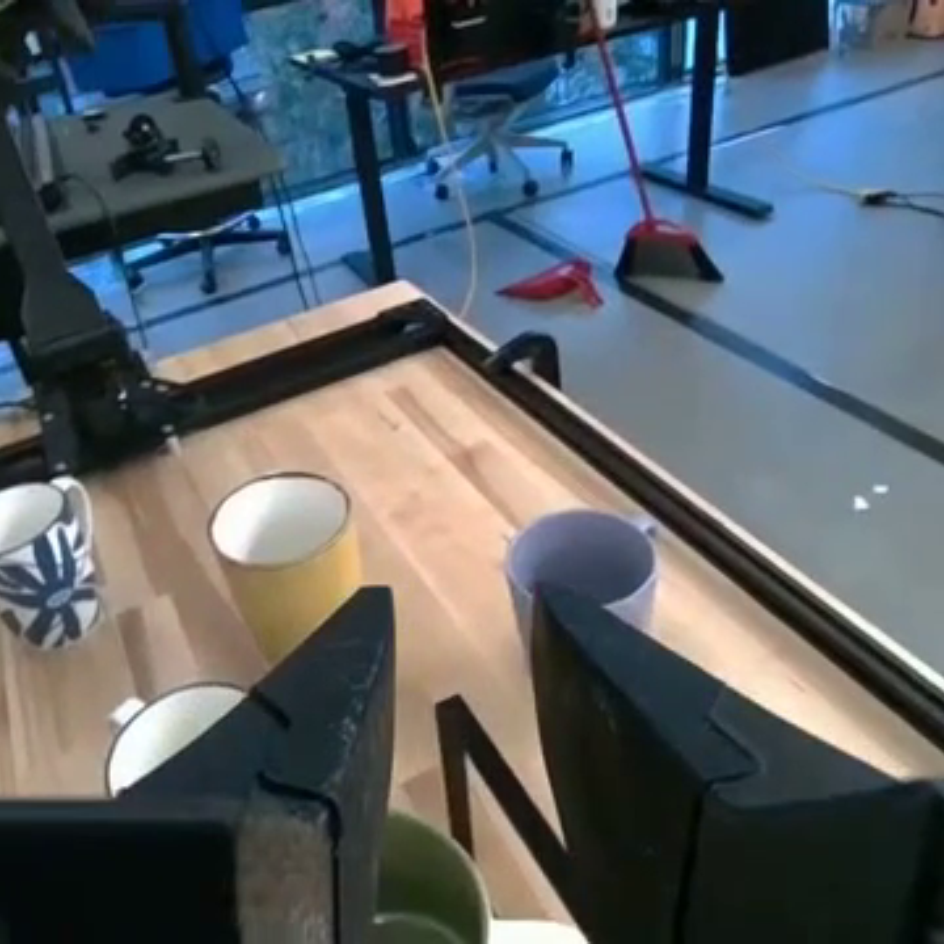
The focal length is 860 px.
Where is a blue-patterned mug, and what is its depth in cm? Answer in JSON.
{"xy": [19, 538], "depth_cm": 62.3}
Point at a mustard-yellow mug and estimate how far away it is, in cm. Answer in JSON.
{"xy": [281, 528], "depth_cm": 57.2}
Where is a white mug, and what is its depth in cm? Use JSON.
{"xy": [161, 725], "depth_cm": 44.6}
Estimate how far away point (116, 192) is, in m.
1.094
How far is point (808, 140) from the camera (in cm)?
380.7
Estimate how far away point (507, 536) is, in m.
0.680
